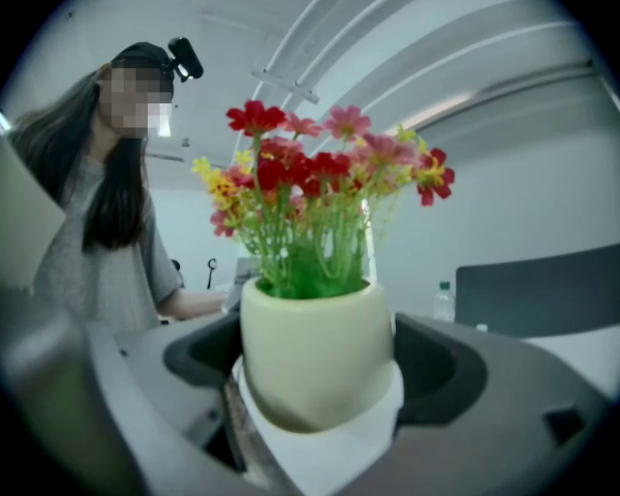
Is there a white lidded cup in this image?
No.

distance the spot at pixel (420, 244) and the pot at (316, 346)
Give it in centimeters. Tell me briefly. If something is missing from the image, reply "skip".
Best guess: 95cm.

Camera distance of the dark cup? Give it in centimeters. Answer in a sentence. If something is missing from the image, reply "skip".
skip

